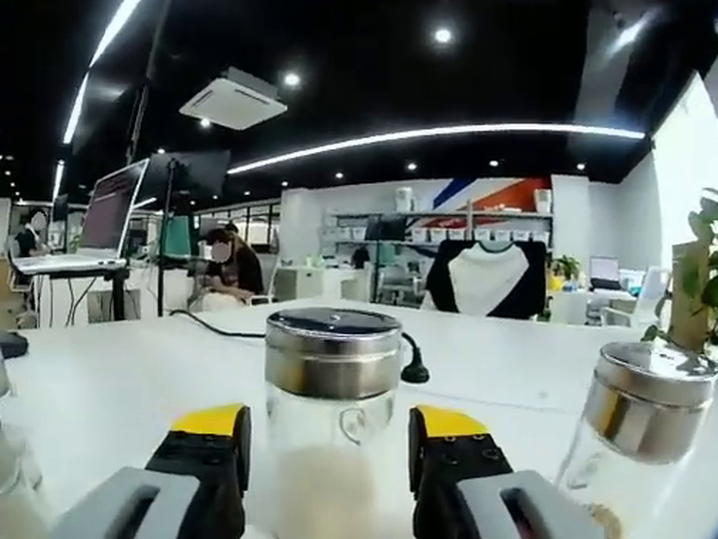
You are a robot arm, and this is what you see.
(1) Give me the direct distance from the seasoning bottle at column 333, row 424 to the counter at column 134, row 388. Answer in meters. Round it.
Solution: approximately 0.28 m
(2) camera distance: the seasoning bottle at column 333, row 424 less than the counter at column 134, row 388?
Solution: yes
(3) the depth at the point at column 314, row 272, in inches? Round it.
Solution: approximately 136 in
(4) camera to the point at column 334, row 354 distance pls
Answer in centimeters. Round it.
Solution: approximately 9 cm
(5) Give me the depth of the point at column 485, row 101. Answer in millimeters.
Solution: approximately 3128 mm
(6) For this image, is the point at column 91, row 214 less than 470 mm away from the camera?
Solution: no
